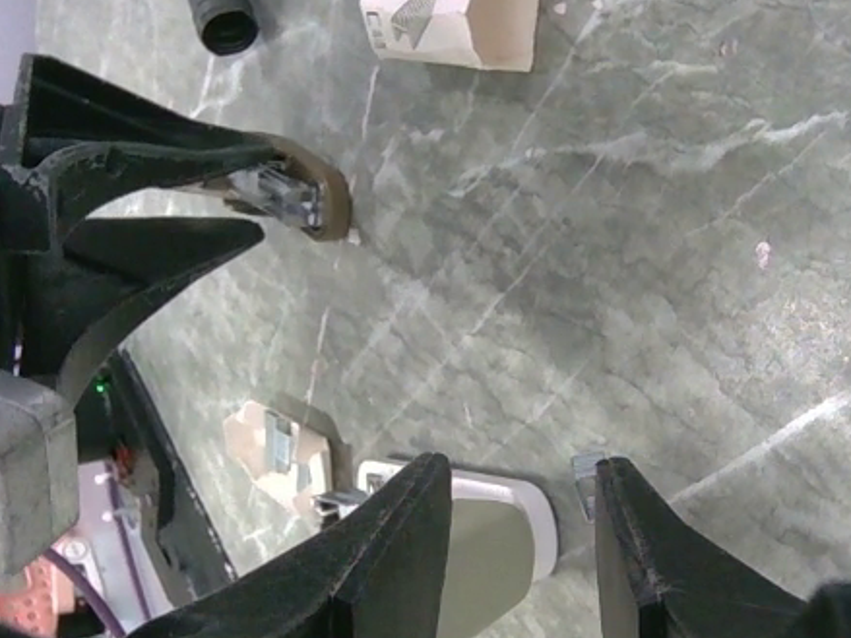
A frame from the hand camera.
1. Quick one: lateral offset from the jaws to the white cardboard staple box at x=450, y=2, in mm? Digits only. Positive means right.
-20
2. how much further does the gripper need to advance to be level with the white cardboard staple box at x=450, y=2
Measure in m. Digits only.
0.120
